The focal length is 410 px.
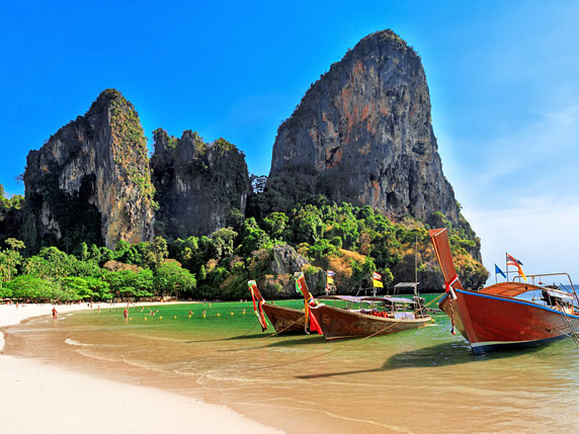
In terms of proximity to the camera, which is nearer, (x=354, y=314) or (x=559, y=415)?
(x=559, y=415)

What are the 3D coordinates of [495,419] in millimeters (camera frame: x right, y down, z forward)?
(3210, 3200, 6664)

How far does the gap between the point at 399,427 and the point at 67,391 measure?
19.6 ft

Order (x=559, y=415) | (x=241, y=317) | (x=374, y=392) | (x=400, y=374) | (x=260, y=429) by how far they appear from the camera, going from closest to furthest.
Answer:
(x=260, y=429) → (x=559, y=415) → (x=374, y=392) → (x=400, y=374) → (x=241, y=317)

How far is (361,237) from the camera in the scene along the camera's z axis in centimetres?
8105

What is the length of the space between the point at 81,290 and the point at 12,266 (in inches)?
447

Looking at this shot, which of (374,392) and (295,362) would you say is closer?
(374,392)

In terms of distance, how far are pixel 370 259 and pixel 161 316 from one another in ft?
133

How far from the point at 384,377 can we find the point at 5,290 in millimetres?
46922

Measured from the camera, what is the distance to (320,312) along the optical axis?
1669cm

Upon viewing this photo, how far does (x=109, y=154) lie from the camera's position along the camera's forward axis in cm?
7686

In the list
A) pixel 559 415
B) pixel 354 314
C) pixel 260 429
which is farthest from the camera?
pixel 354 314

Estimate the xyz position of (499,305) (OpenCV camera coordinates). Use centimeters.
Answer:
(633, 272, 1302)

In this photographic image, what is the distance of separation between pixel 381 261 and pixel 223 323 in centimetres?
5171

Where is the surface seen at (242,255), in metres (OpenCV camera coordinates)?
(-8.48, 6.96, 71.45)

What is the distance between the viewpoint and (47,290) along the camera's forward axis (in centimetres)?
4602

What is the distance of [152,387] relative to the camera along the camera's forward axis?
27.4 ft

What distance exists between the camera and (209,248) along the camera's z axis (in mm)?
72612

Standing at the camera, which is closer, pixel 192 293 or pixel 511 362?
pixel 511 362

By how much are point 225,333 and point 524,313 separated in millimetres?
13105

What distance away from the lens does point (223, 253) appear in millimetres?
72228

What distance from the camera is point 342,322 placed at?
16.7 metres

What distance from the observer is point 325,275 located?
6508cm
